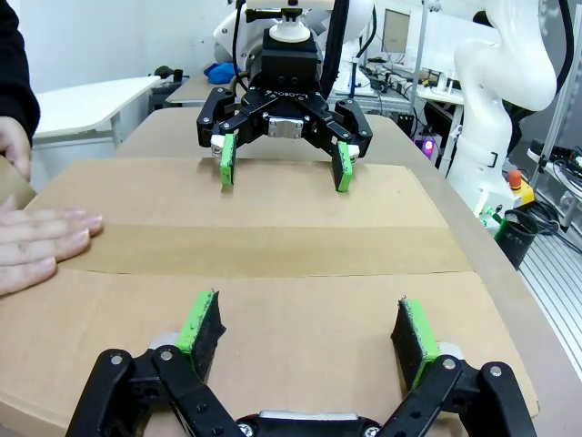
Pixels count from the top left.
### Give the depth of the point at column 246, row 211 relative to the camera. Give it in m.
0.227

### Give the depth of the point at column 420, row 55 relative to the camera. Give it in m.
1.409

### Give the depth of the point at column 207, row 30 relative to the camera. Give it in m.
2.513

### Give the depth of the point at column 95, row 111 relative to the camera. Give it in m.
0.792

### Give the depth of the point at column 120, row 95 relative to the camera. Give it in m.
0.931

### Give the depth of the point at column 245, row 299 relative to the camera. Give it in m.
0.159

